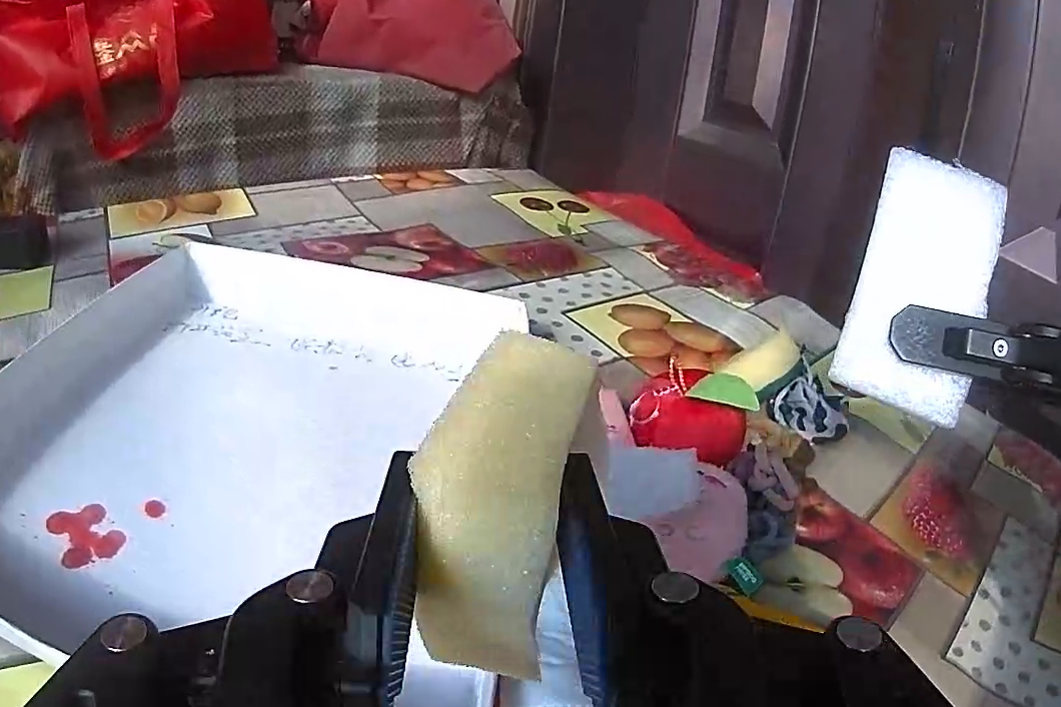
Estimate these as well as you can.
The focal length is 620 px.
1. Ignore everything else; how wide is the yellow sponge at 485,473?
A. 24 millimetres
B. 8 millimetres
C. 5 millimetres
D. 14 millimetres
A. 24 millimetres
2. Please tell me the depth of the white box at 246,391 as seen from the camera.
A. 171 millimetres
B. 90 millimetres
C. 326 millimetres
C. 326 millimetres
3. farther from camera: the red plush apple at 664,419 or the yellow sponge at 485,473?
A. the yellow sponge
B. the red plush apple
B. the red plush apple
